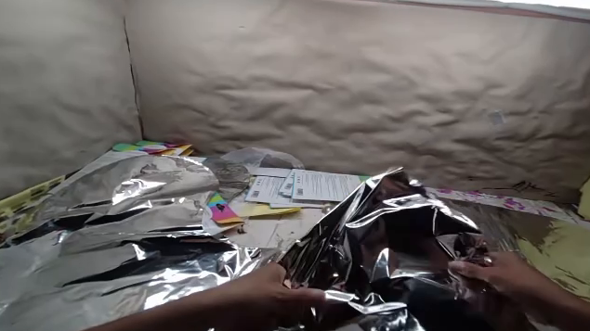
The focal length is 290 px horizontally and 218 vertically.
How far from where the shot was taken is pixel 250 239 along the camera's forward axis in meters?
0.547

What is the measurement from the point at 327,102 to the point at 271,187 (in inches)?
11.32

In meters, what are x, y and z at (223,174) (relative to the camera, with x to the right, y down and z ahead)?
(-0.168, 0.024, 0.749)

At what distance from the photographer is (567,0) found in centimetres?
30.7

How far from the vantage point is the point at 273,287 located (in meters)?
0.358

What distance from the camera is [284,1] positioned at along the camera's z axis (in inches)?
21.13

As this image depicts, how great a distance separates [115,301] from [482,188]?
79.4cm

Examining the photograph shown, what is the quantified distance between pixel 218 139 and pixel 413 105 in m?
0.505

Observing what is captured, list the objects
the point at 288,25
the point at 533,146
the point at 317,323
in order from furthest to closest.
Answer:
the point at 533,146 > the point at 288,25 > the point at 317,323

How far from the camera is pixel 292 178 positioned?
0.729m

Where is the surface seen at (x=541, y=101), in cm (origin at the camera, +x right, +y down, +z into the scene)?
(55.3, -18.8, 56.4)

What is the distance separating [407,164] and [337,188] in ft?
0.666

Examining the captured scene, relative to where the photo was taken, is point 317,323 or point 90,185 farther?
point 90,185

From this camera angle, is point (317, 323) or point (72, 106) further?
point (72, 106)

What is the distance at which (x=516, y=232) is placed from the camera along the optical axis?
0.579 meters

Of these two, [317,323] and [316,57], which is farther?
[316,57]

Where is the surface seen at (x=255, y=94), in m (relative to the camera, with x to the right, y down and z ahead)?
(-0.091, -0.222, 0.679)

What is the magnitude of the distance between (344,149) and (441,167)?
0.258 metres

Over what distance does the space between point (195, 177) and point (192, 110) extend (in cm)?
22.9

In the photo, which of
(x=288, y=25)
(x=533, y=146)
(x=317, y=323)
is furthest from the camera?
(x=533, y=146)

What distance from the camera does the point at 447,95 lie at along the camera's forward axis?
1.923 ft

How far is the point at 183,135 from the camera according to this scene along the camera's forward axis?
80.3 cm

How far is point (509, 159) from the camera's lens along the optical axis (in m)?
0.654
